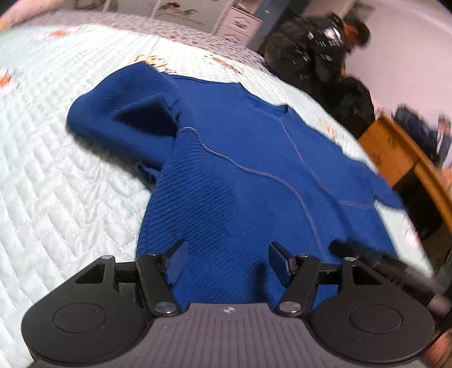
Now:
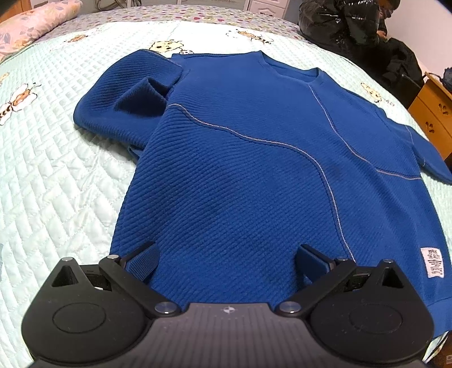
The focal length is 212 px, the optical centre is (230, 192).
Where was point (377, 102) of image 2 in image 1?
[334, 137]
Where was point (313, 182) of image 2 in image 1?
[295, 209]
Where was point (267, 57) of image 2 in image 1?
[245, 90]
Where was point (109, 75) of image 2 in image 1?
[110, 83]
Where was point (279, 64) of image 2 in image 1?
[255, 97]
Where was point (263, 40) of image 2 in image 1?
[235, 70]
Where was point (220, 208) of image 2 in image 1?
[231, 230]
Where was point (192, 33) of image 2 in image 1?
[172, 52]
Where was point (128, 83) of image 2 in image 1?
[130, 94]
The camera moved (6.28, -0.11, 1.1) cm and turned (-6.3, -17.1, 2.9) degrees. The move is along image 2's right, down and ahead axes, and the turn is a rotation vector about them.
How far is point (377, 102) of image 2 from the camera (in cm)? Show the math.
In image 1: (334, 137)
Lens distortion: too large to triangulate
Depth by eye ~ 40.5 cm
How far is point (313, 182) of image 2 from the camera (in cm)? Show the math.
In image 1: (295, 209)
Lens distortion: too large to triangulate
Depth by eye ~ 19.7 cm
